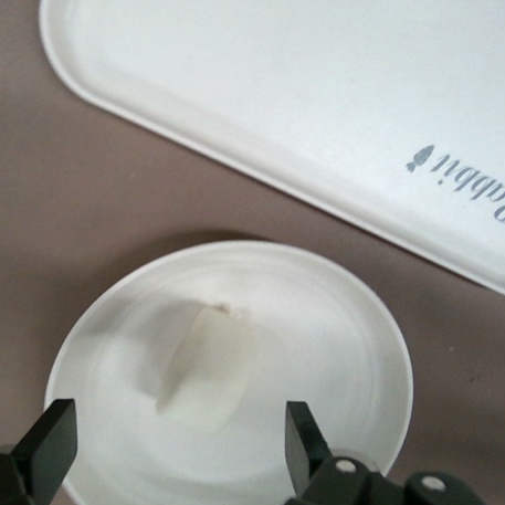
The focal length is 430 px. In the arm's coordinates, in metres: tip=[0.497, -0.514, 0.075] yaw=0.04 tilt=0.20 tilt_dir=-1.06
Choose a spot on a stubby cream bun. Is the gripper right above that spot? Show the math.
Stubby cream bun: pixel (206, 368)
Spot straight below the gripper: (176, 370)
Gap right in the image ≈ 0.014 m
Gap up in the image ≈ 0.002 m
Image right, in the arm's axes = (cos(yaw), sin(yaw)) = (cos(0.04), sin(0.04)) = (0.999, 0.040)
Image up, in the arm's axes = (-sin(yaw), cos(yaw)) = (-0.040, 0.999)
Move = gap right × image right + gap up × image up = 0.014 × (0.999, 0.040) + 0.002 × (-0.040, 0.999) = (0.014, 0.003) m
Goal = tip + move = (0.497, -0.514) + (0.014, 0.003) = (0.511, -0.511) m
Length of the move = √(0.014² + 0.003²) = 0.014 m
Lined up (within 0.02 m)? 0.014 < 0.02, so yes
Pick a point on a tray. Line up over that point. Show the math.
Tray: pixel (313, 98)
Spot straight below the gripper: (176, 370)
Gap right in the image ≈ 0.072 m
Gap up in the image ≈ 0.127 m
Image right, in the arm's axes = (cos(yaw), sin(yaw)) = (cos(0.04), sin(0.04)) = (0.999, 0.040)
Image up, in the arm's axes = (-sin(yaw), cos(yaw)) = (-0.040, 0.999)
Move = gap right × image right + gap up × image up = 0.072 × (0.999, 0.040) + 0.127 × (-0.040, 0.999) = (0.067, 0.130) m
Goal = tip + move = (0.497, -0.514) + (0.067, 0.130) = (0.564, -0.384) m
Length of the move = √(0.067² + 0.130²) = 0.146 m
Lined up before moving (within 0.02 m)? 0.146 ≥ 0.02, so no
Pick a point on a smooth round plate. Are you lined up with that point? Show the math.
Smooth round plate: pixel (337, 332)
Spot straight below the gripper: (176, 370)
Gap right in the image ≈ 0.090 m
Gap up in the image ≈ 0.005 m
Image right, in the arm's axes = (cos(yaw), sin(yaw)) = (cos(0.04), sin(0.04)) = (0.999, 0.040)
Image up, in the arm's axes = (-sin(yaw), cos(yaw)) = (-0.040, 0.999)
Move = gap right × image right + gap up × image up = 0.090 × (0.999, 0.040) + 0.005 × (-0.040, 0.999) = (0.090, 0.009) m
Goal = tip + move = (0.497, -0.514) + (0.090, 0.009) = (0.587, -0.505) m
Length of the move = √(0.090² + 0.009²) = 0.090 m
Lined up (within 0.02 m)? 0.090 ≥ 0.02, so no
